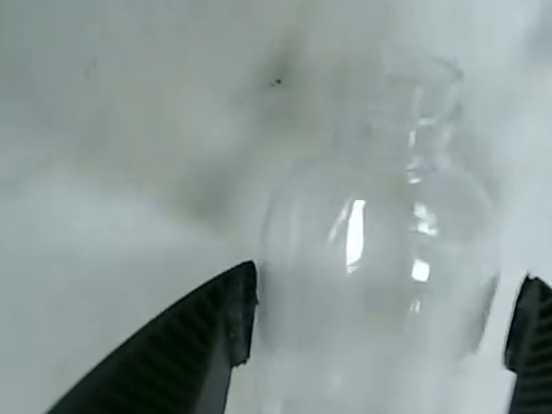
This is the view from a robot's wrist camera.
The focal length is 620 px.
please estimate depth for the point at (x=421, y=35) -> 4.6 inches
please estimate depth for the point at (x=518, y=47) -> 4.6 inches
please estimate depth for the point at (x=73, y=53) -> 4.8 inches
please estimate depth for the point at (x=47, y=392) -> 6.2 inches
